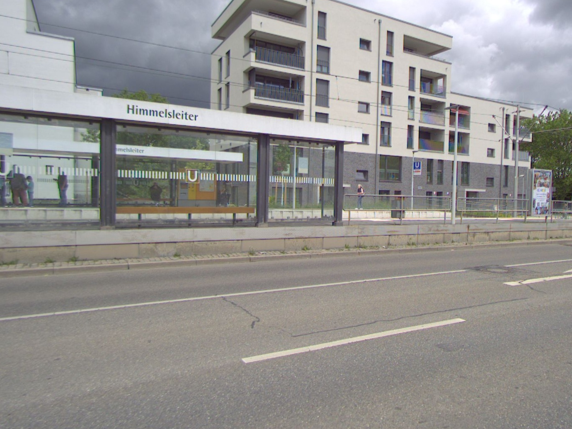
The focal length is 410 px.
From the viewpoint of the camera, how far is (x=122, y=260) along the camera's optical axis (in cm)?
924

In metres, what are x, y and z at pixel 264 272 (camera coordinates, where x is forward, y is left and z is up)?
(8.62, 0.43, -1.16)

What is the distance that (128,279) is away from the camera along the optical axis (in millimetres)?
8011

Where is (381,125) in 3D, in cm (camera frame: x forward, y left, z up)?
(3973, -951, 847)

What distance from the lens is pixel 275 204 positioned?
990 inches

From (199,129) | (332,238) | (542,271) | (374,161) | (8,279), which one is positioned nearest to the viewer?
(8,279)

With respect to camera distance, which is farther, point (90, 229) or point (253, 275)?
point (90, 229)

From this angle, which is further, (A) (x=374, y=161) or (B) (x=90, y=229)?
(A) (x=374, y=161)

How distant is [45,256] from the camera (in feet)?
28.5

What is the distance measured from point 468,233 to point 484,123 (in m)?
37.7

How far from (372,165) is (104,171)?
32.8 metres

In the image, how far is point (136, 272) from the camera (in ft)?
28.2

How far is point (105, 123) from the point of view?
9080 millimetres

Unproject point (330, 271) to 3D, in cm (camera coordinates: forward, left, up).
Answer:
(879, -99, -118)

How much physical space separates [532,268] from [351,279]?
181 inches

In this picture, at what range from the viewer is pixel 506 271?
8.72 meters

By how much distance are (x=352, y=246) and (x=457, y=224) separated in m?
4.51

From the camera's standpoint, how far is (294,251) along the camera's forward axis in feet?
35.2

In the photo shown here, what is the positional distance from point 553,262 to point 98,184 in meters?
11.1

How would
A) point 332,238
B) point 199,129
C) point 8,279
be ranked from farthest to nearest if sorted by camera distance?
point 332,238, point 199,129, point 8,279

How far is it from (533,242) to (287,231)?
9.90 metres

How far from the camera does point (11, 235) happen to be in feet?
27.6
